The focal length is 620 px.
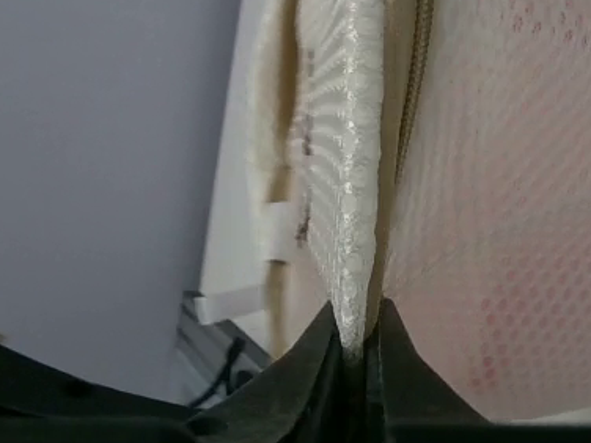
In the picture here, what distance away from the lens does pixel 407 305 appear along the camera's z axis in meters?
0.136

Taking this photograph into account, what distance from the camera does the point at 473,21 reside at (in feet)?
0.433

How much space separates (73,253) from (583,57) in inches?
25.31

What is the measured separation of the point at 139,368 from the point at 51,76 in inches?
13.41

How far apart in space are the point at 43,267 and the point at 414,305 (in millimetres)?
628

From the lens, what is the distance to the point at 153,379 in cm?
77.0

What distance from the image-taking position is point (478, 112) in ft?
0.438

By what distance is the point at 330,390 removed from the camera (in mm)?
92

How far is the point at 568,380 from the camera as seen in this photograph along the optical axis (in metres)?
0.161

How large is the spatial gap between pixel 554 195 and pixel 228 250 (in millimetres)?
539

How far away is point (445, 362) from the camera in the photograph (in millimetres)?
146

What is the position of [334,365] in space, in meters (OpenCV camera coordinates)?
(0.006, 0.024, 0.101)

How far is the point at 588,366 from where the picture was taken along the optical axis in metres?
0.160

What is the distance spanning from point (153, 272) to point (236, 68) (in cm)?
25.3

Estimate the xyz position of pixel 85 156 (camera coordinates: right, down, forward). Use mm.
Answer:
(-219, -68, 690)

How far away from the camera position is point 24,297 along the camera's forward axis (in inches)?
27.20

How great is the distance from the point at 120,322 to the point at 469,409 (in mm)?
701

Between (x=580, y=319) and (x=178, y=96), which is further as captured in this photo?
(x=178, y=96)

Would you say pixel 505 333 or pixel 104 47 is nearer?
pixel 505 333

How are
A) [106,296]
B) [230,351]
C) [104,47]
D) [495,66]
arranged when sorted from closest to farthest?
[495,66]
[230,351]
[104,47]
[106,296]

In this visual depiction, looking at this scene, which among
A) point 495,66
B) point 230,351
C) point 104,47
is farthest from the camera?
point 104,47

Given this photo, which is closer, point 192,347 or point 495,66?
point 495,66

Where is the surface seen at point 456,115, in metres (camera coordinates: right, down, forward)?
(0.035, -0.023, 0.131)
